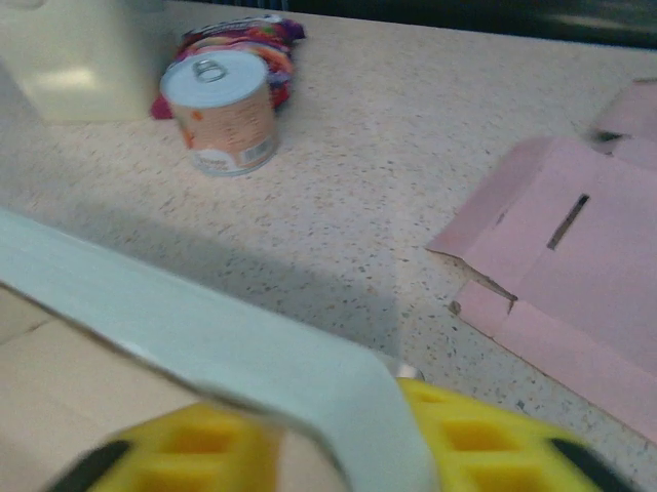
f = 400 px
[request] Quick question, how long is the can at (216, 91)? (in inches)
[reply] ~3.8 in.
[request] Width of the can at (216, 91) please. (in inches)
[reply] ~2.7 in.
